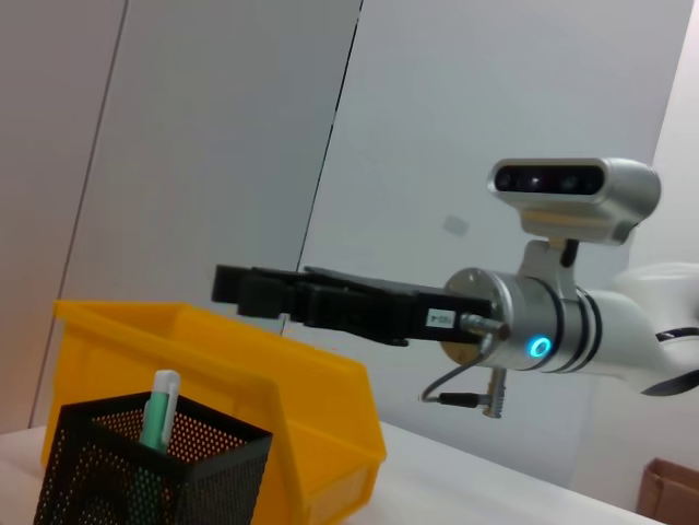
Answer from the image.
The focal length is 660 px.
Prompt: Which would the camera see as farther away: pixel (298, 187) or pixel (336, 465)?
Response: pixel (298, 187)

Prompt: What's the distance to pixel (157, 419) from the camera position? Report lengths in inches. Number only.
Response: 13.0

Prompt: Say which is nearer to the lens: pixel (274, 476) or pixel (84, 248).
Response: pixel (274, 476)

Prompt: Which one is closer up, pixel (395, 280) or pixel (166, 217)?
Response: pixel (166, 217)

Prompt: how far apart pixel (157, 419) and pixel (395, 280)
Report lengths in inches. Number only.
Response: 23.1

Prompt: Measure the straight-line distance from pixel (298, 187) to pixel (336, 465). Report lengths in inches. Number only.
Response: 17.9

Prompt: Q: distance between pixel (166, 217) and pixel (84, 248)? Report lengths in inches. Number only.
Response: 4.0

